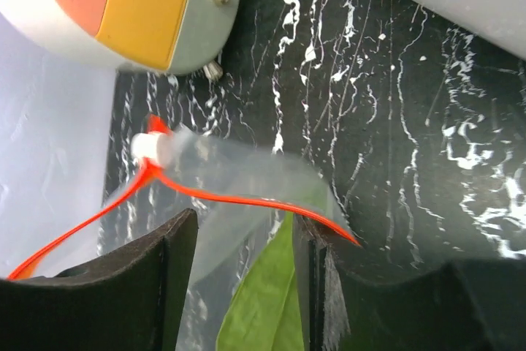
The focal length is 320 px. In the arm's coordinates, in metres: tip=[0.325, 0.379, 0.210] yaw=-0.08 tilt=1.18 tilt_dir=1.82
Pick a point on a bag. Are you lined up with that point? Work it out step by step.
Bag: at (236, 176)
Spot straight below the gripper: (372, 225)
Error right in the picture ≈ -0.164 m
Error up in the picture ≈ 0.066 m
Picture right, in the arm's axes = (cos(yaw), sin(yaw)) = (cos(-0.08), sin(-0.08)) = (0.997, -0.080)
Picture up, in the arm's axes = (-sin(yaw), cos(yaw)) = (0.080, 0.997)
Move = error right × picture right + error up × picture up = -0.164 × (0.997, -0.080) + 0.066 × (0.080, 0.997) = (-0.158, 0.079) m
Target = tip + move = (0.325, 0.379) + (-0.158, 0.079) = (0.167, 0.458) m
Distance to move = √((-0.158)² + 0.079²) = 0.177 m
Lined up (within 0.02 m)? 0.177 ≥ 0.02, so no
